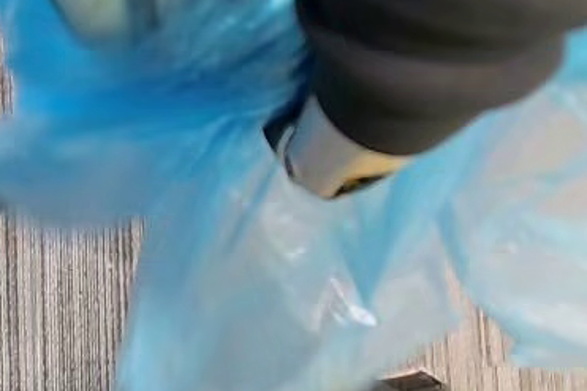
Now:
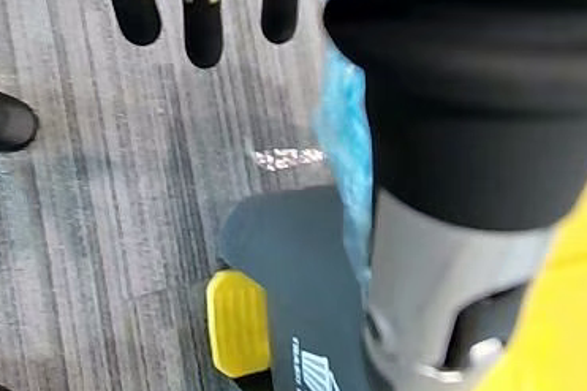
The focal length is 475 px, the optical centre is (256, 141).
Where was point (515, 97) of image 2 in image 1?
on the gripper
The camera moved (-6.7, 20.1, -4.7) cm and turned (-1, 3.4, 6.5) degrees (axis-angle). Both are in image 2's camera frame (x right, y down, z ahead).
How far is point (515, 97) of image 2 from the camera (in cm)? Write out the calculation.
Match in image 1: it moves with the camera, so can't triangulate
Depth by eye ≈ 6.8 cm
